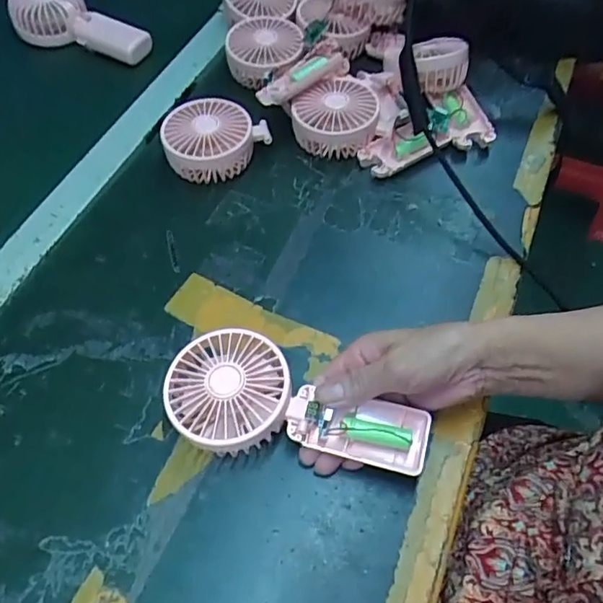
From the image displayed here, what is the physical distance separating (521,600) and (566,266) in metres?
1.37

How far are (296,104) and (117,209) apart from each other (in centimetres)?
20.5

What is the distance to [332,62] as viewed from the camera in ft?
1.88

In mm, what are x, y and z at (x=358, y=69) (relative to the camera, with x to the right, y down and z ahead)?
(67, -269, 628)

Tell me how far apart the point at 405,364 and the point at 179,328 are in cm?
19.9

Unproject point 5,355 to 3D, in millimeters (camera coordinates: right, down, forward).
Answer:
(-241, 44, 439)

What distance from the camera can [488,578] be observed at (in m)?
0.35

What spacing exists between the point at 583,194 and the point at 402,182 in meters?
0.99

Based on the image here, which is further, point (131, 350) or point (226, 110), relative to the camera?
point (226, 110)

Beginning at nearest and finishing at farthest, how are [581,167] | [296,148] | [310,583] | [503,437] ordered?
[310,583]
[503,437]
[296,148]
[581,167]

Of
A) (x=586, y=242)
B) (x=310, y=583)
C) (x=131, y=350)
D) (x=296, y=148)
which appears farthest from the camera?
(x=586, y=242)

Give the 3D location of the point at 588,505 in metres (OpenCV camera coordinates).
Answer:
(0.153, 0.109, 0.287)

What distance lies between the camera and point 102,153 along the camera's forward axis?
1.785 feet

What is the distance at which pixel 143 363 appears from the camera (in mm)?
432

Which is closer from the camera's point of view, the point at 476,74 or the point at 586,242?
the point at 476,74

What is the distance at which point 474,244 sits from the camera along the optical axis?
496 mm

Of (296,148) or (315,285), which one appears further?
(296,148)

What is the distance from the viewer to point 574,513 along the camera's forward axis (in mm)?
295

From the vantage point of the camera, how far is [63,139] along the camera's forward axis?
780 millimetres

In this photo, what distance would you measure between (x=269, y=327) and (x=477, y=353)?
173mm

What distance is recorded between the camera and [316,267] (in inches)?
19.31

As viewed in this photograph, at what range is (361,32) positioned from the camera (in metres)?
0.62

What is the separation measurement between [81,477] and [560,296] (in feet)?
5.00
